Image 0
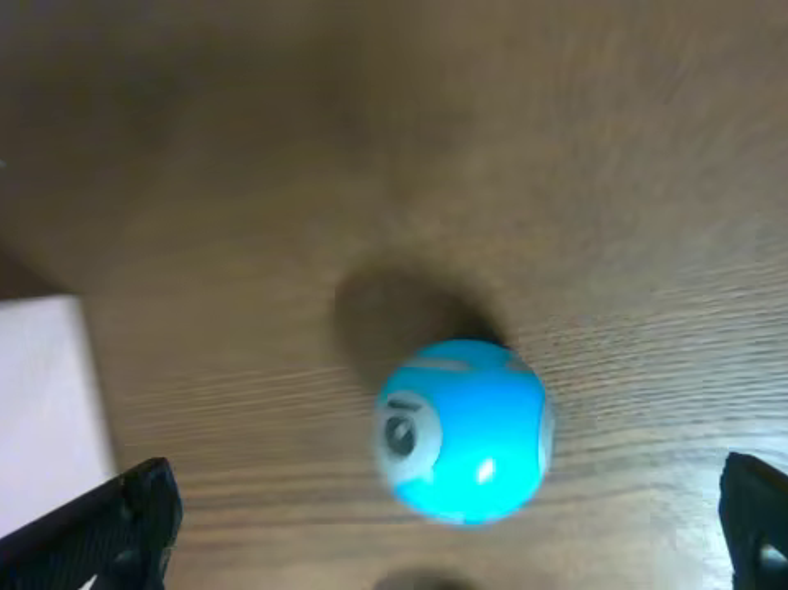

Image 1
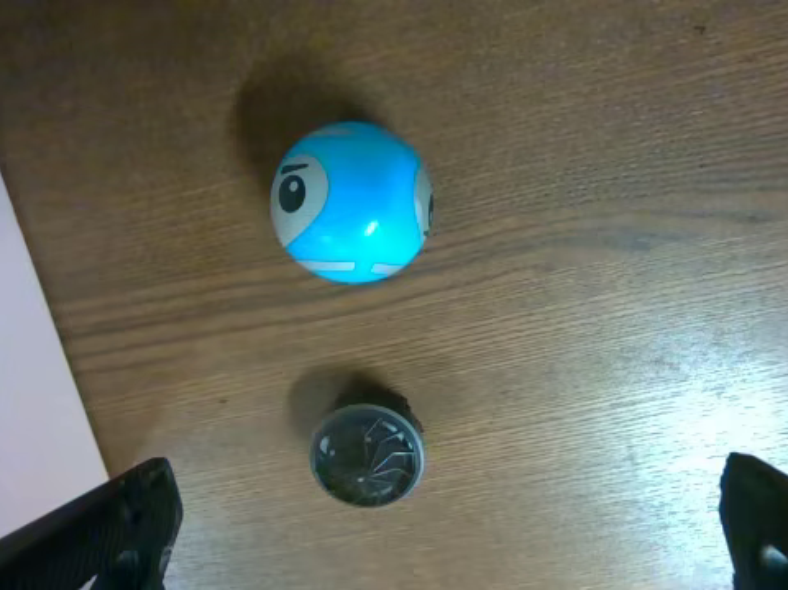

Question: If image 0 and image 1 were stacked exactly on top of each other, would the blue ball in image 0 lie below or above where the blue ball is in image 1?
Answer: below

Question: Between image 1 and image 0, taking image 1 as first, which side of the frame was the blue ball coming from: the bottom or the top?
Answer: the top

